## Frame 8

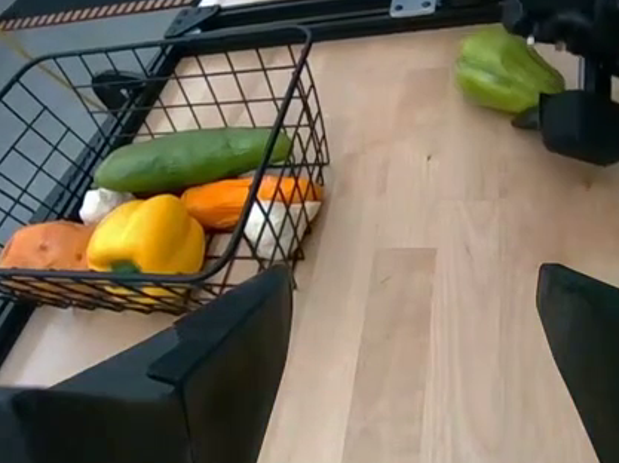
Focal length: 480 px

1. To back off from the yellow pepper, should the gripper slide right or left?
Right
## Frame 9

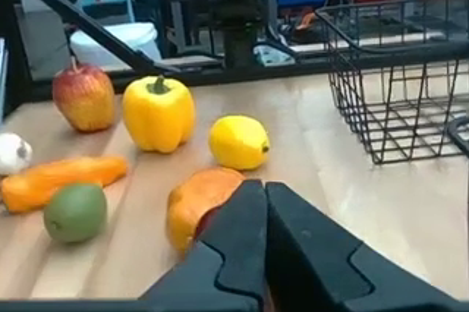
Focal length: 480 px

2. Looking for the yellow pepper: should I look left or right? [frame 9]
Left
